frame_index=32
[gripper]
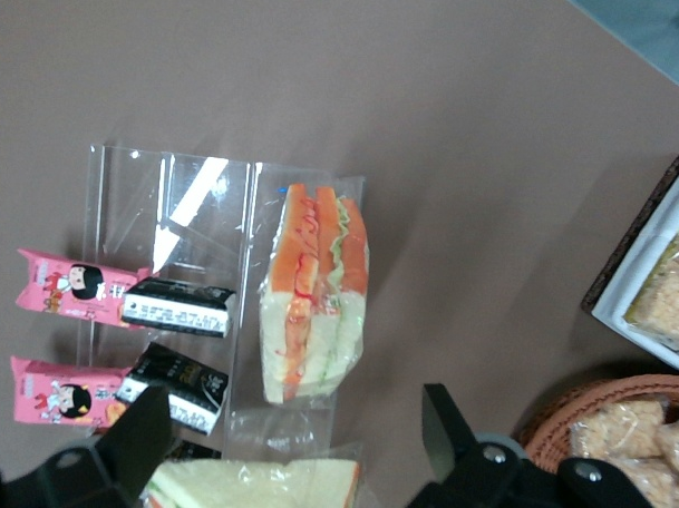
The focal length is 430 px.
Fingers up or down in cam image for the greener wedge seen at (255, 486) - Down
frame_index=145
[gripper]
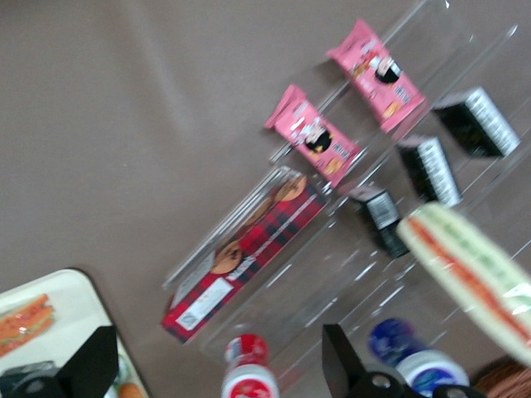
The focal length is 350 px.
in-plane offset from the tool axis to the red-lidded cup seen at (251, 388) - 0.6 inches right and 6.1 inches down
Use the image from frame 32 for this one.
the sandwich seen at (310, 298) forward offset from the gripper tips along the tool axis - 2.0 inches
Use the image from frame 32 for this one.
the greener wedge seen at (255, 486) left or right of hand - Left
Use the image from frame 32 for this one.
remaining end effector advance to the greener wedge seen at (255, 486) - 4.5 inches
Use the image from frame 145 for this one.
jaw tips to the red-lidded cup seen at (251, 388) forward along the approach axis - 7.1 inches
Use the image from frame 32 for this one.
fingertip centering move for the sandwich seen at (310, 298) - 0.1 inches right and 0.8 inches up
